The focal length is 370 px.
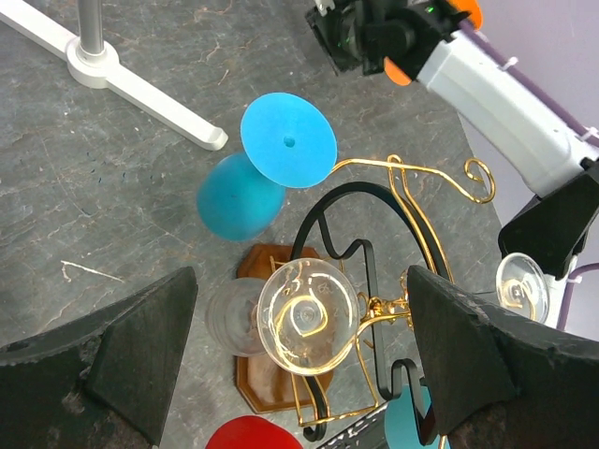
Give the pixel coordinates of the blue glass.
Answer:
[281, 154]

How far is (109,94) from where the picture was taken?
1.529 feet

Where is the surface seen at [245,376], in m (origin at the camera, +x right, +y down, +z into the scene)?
(-0.074, 0.190, 0.453)

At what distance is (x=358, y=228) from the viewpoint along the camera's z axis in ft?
1.945

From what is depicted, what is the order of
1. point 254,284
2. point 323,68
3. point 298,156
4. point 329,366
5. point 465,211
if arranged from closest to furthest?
1. point 329,366
2. point 298,156
3. point 254,284
4. point 323,68
5. point 465,211

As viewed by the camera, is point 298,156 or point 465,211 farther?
point 465,211

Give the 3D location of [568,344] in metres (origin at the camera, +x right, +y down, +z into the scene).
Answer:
(0.051, 0.023, 0.070)

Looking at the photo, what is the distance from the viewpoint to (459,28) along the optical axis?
356 mm

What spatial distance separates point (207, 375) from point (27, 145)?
34.0cm

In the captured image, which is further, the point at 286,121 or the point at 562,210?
the point at 562,210

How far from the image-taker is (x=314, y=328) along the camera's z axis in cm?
22.5

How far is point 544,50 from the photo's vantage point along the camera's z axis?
65.4 centimetres

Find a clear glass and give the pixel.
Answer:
(309, 316)

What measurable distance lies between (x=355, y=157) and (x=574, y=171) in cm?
34.6

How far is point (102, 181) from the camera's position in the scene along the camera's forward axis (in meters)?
0.440

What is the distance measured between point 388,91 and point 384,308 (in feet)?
1.672

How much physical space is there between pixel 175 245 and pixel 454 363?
41.5 cm

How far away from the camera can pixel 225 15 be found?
0.571 meters

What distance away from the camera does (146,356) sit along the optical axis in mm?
101
